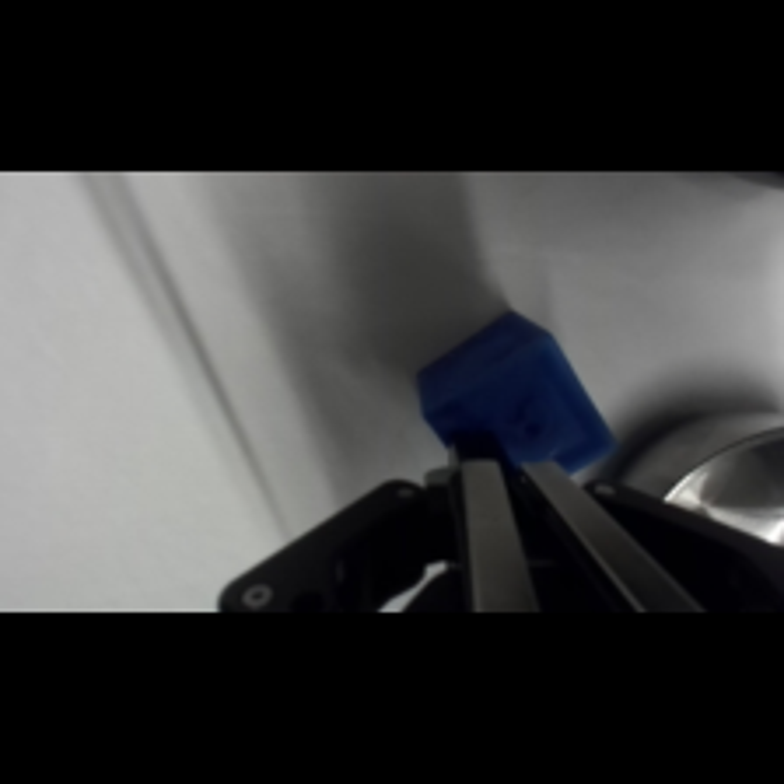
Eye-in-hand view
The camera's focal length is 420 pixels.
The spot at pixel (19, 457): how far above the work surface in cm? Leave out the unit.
0.0
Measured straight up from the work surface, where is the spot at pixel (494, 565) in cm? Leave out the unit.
13.6
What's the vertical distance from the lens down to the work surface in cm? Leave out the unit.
20.2
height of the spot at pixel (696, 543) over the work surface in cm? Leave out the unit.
12.3
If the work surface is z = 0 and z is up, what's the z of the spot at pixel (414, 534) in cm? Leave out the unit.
10.8
